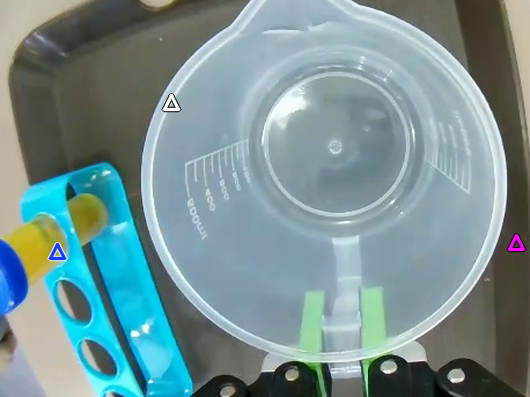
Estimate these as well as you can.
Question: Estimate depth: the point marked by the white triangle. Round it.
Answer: 10 centimetres.

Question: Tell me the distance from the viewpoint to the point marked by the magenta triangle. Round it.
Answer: 19 centimetres.

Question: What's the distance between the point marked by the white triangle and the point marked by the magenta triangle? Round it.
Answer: 19 centimetres.

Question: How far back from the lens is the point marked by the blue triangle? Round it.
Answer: 20 centimetres.

